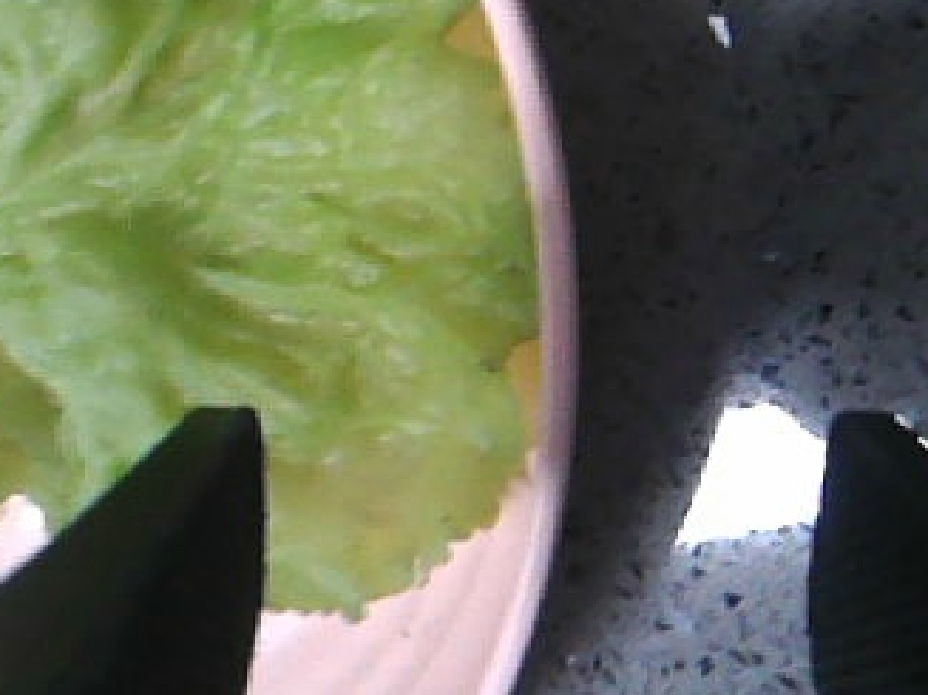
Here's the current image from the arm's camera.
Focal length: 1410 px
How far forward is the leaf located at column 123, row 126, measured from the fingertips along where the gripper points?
Something like 65 mm.
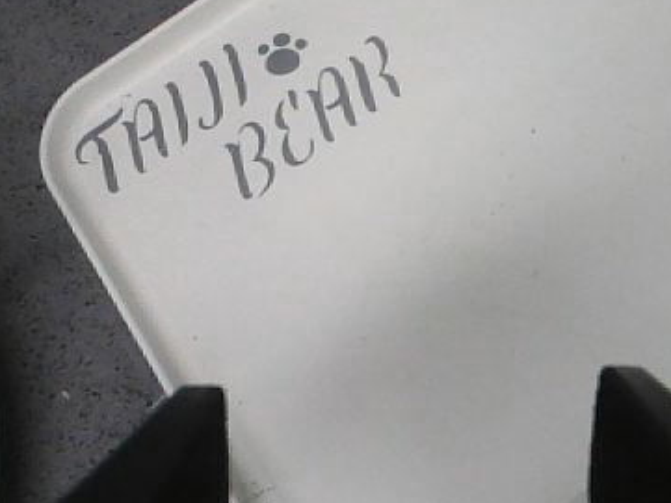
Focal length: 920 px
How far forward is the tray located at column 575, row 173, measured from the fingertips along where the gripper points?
Something like 227 mm.
